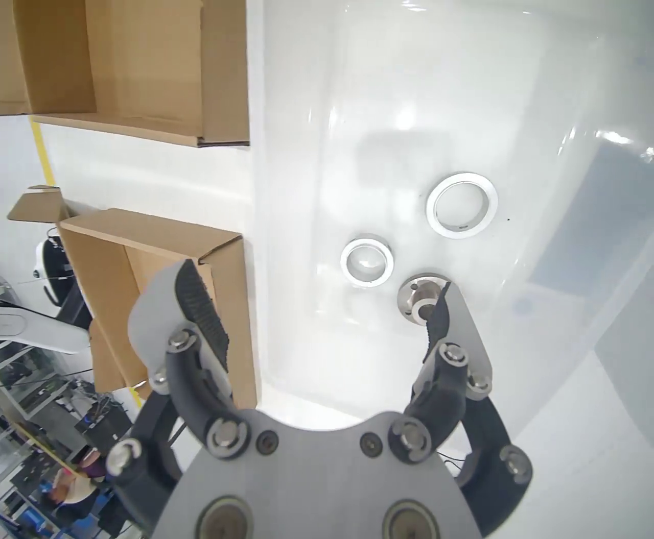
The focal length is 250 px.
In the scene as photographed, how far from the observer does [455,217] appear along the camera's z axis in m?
0.20

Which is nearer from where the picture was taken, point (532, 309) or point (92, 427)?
point (532, 309)

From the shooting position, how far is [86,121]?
186mm

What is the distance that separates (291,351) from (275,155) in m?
0.24

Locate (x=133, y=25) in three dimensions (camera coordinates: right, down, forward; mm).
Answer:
(-173, -231, 202)

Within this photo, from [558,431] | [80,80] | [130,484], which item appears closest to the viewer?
[130,484]

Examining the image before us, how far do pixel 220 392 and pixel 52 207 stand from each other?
0.43 metres

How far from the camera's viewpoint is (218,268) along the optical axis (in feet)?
0.78

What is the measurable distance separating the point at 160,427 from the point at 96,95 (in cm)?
36.1

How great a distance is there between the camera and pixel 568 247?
18.1 cm

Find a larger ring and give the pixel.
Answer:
(462, 205)

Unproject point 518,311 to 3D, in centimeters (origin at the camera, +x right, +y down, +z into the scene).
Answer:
(18.3, 3.5, 21.6)

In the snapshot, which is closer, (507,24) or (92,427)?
(507,24)

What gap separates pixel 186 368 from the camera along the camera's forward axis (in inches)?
2.72

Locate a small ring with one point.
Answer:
(368, 260)

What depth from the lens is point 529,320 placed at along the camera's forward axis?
0.711 feet

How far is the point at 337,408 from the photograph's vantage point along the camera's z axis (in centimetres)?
35.8

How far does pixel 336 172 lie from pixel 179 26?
0.612 ft

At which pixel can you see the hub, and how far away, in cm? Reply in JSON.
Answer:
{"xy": [420, 301], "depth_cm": 21.5}

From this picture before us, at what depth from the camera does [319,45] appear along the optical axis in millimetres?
173
